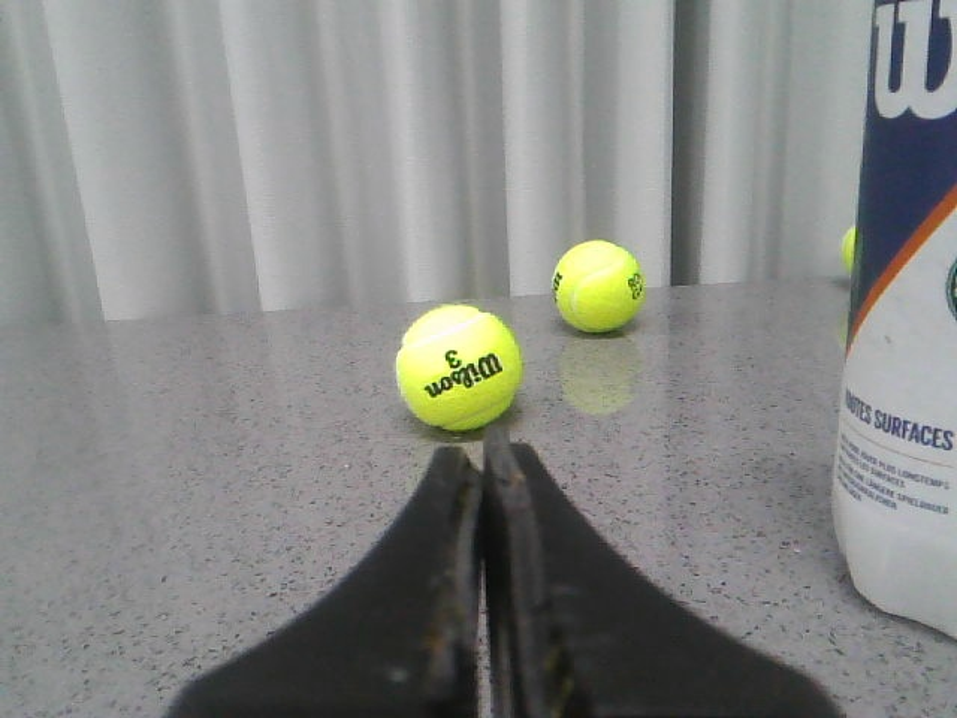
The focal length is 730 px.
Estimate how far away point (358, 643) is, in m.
0.064
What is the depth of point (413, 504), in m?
0.099
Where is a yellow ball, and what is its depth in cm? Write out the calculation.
Pixel: (459, 355)
Edges: (397, 367), (522, 367)
Span in the image = 522 - 397 = 125 px
Real span ~ 6.7 cm
Depth = focal length * real span / span in the image = 730 * 6.7 / 125 = 39.1 cm
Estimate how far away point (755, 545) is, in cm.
28.7
